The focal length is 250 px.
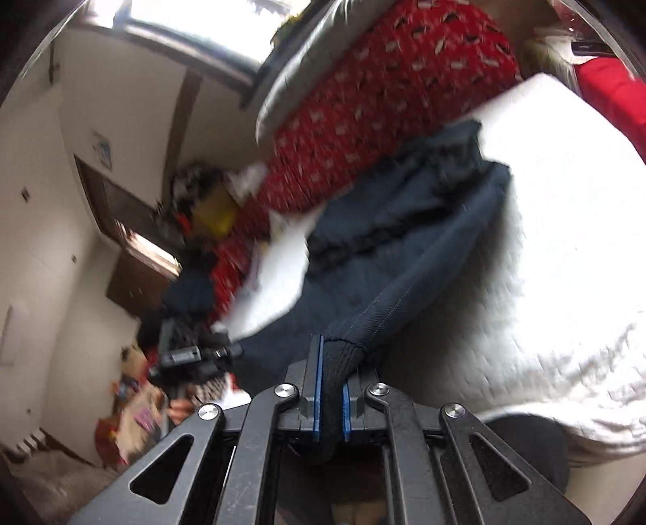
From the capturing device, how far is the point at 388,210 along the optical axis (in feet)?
1.259

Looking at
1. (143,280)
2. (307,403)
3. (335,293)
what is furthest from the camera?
(143,280)

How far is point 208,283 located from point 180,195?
474mm

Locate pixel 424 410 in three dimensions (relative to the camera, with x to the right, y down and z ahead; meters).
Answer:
(0.035, 0.047, 0.073)

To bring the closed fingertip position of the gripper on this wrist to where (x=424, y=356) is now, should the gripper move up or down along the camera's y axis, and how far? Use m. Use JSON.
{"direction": "down", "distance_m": 0.060}

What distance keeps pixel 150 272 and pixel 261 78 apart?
116.01 inches

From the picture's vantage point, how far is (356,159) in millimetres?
618

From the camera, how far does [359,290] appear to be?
0.376 meters

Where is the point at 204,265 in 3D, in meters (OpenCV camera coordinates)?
(-0.598, -0.048, 1.117)

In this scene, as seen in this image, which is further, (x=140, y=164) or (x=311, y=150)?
(x=140, y=164)

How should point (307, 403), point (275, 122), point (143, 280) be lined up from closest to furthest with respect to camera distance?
point (307, 403)
point (275, 122)
point (143, 280)

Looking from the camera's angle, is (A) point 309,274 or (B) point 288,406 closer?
(B) point 288,406

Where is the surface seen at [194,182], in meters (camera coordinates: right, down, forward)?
(-0.658, -0.466, 1.060)

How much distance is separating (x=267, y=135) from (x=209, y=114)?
52.5 cm

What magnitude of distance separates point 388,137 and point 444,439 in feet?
2.050

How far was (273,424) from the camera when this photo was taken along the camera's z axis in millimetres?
65

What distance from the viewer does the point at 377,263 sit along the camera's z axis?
38.0cm

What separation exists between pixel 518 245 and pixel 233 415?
312 millimetres

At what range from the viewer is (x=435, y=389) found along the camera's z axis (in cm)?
23.3

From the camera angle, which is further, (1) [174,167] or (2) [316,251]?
(1) [174,167]

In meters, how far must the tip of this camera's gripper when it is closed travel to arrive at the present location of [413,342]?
0.199

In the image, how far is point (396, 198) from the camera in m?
0.394

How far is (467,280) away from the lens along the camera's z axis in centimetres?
26.8

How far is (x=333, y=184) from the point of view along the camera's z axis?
0.718 meters

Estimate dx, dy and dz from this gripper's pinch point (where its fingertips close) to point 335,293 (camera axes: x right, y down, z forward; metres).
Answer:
(0.015, -0.006, 0.285)

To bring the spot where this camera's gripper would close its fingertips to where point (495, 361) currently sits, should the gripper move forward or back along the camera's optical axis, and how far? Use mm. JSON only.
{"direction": "forward", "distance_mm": 66}

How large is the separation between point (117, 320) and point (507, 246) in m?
3.778
